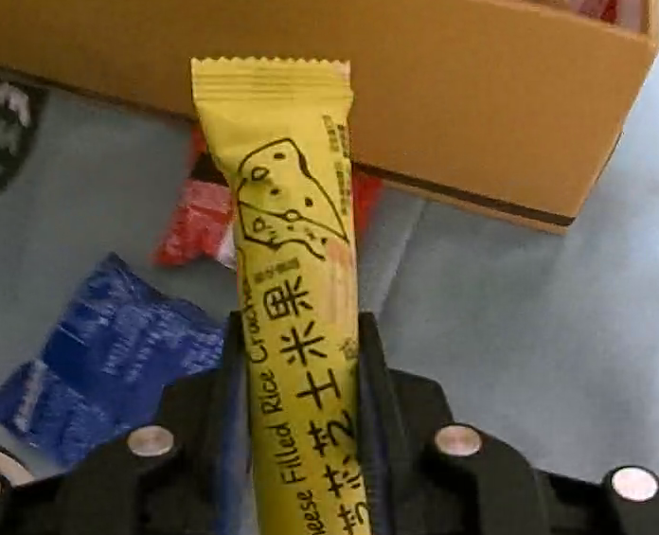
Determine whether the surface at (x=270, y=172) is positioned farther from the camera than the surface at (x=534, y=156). no
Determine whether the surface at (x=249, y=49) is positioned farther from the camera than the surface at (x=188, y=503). yes
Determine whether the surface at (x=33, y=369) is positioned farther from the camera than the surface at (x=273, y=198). yes
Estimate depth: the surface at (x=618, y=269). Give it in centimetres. roughly 21.3 centimeters
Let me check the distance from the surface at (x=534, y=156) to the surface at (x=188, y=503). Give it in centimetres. roughly 15.5 centimeters
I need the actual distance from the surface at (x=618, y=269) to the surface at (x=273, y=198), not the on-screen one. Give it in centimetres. roughly 16.6 centimeters
